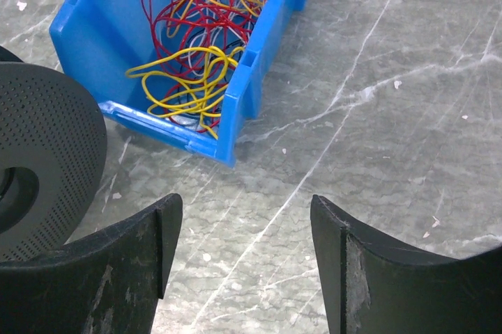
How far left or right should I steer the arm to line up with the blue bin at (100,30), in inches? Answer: Looks like 5.0 inches to the left.
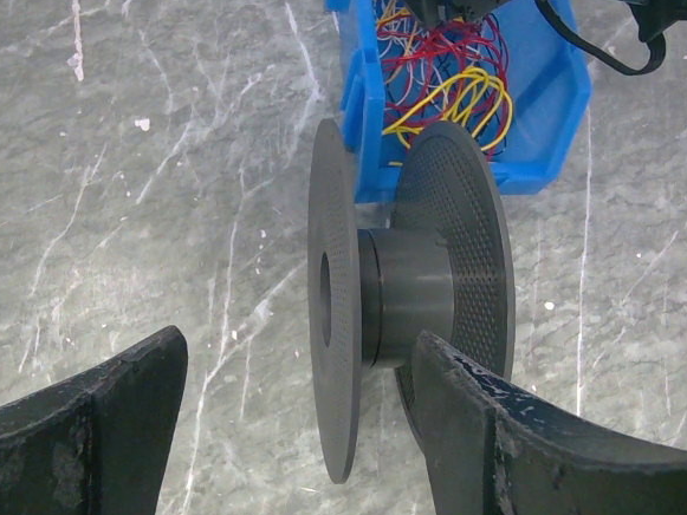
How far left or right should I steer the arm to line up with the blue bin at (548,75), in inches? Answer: Looks like 6.6 inches to the right.
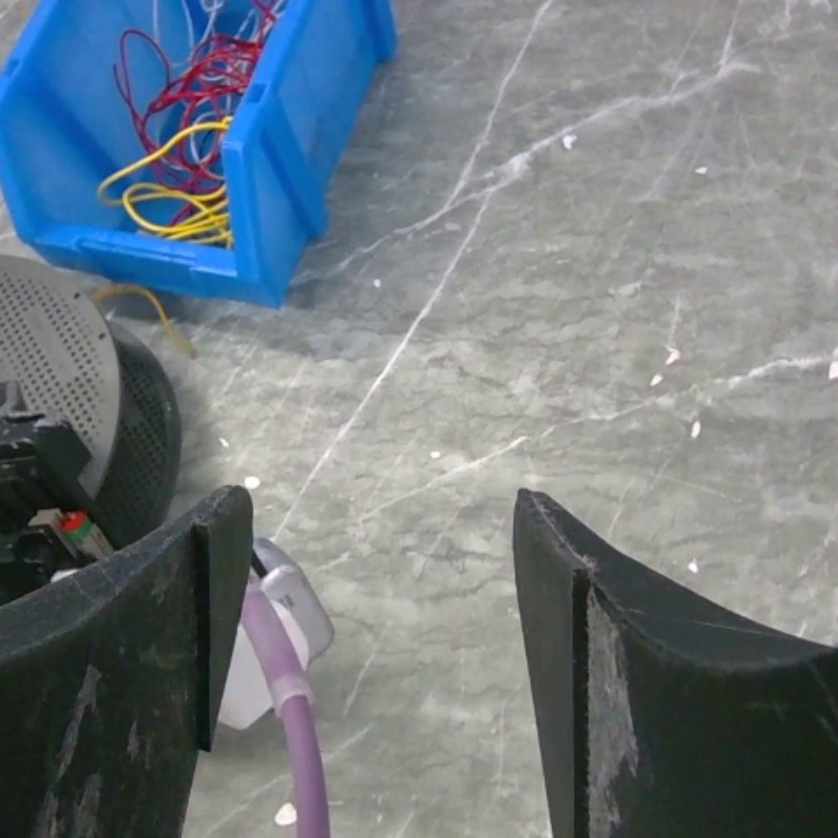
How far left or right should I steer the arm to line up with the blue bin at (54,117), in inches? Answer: Looks like 7.5 inches to the left.
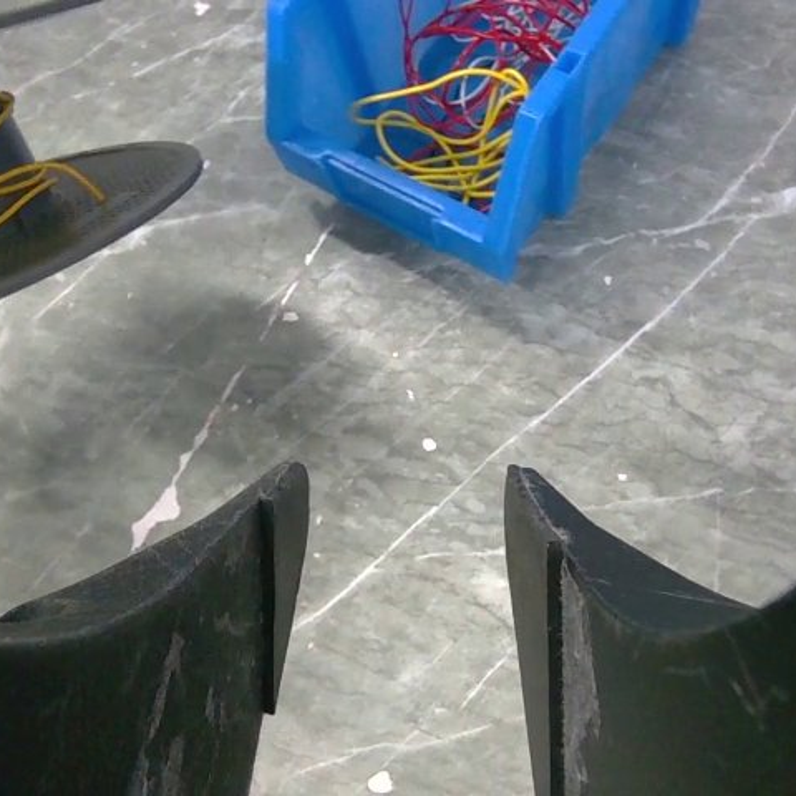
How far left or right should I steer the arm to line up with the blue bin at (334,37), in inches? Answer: Looks like 1.9 inches to the left.
